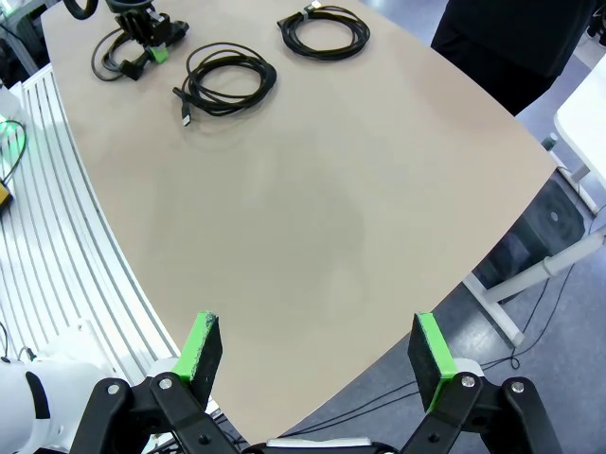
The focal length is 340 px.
Q: What's the z-distance of pixel column 177, row 224 from the camera? Tell me briefly.
A: 38.8 centimeters.
Q: How much farther than pixel column 294, row 126 is pixel column 235, row 32 from the camera? Tell me briefly.
A: Pixel column 235, row 32 is farther by 8.3 centimeters.
Q: More than 18 centimeters between the camera and pixel column 304, row 299?
A: yes
Q: Guess how far pixel column 412, row 313 is from the lens. Tell me briefly.
A: Approximately 35.5 centimeters.
Q: what depth is pixel column 107, row 318 at
Tell me briefly.
A: Close to 48.3 centimeters.
